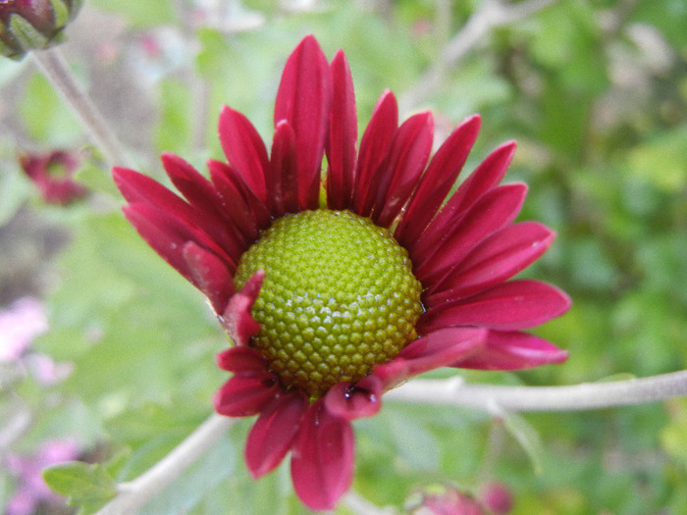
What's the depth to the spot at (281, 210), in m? 0.104 meters.
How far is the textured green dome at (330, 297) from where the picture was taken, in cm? 9.7 centimeters.
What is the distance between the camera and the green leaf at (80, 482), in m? 0.096 meters.
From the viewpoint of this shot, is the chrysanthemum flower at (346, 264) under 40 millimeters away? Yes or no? No.
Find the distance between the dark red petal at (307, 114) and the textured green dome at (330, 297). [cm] 1.9 centimeters.
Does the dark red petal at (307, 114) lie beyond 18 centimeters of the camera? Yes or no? No.
